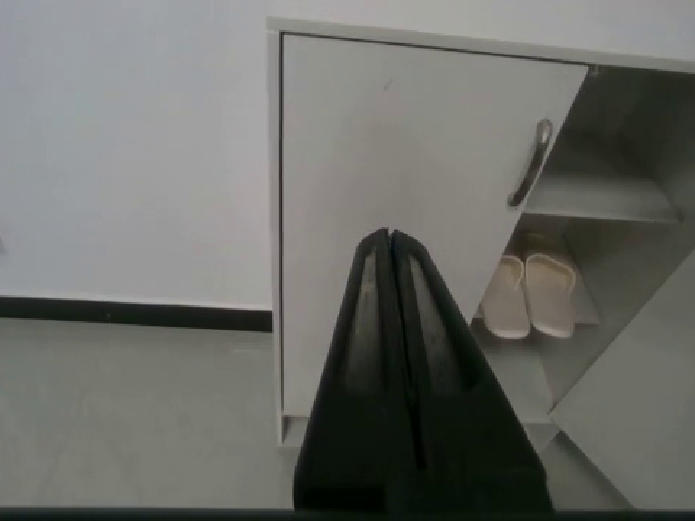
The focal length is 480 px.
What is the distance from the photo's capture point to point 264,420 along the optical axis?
1048 mm

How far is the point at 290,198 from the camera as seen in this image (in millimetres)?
500

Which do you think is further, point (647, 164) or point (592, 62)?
point (647, 164)

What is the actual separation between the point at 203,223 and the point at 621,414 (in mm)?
849

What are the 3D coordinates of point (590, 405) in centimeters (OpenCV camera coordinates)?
(44.5, 26.7, 86.1)

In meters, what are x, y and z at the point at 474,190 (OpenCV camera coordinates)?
(0.136, -0.076, 0.512)

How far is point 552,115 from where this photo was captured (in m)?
0.451

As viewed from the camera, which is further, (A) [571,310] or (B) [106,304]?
(B) [106,304]

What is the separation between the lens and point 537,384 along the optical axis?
3.338 feet

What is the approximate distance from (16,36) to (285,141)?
0.552m

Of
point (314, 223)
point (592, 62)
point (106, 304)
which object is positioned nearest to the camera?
point (592, 62)

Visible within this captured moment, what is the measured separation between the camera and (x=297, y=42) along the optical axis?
38.5cm

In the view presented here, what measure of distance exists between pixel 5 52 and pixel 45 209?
1.012 ft

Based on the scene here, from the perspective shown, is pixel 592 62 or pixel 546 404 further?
pixel 546 404

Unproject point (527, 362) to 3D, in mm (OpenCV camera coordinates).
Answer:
(401, 227, 1050)

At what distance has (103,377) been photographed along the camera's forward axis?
1.080 meters

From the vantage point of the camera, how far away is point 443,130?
455mm

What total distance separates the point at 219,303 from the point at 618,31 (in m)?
0.945

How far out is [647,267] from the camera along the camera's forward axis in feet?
2.394

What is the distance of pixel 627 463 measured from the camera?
0.830m

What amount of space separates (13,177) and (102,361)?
451 mm

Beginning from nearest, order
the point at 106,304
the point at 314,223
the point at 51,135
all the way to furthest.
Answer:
the point at 314,223, the point at 51,135, the point at 106,304

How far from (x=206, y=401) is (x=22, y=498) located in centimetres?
36.3
